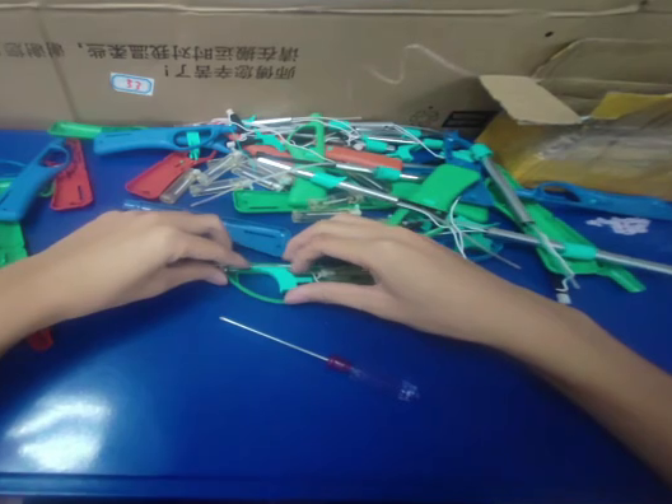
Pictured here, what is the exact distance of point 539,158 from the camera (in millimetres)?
431

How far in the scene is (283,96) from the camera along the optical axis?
0.397 metres

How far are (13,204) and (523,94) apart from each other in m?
0.462

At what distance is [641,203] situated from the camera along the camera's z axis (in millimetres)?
482

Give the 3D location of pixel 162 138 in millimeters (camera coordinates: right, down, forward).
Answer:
(-172, -149, 370)

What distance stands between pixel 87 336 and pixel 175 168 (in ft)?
0.713

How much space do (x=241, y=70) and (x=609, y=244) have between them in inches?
15.38

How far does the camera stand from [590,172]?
446mm

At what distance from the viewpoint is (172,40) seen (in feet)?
0.999

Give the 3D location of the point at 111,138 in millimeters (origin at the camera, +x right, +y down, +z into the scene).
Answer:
(-222, -149, 353)

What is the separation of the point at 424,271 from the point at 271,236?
0.130 m

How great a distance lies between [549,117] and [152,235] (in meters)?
0.351

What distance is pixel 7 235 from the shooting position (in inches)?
10.80

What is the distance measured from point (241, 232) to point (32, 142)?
26.6 centimetres

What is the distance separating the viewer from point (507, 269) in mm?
385

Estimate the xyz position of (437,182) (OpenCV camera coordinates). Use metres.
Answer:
(0.087, -0.085, 0.406)

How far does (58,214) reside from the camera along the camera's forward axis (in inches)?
12.13

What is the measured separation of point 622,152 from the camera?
427mm
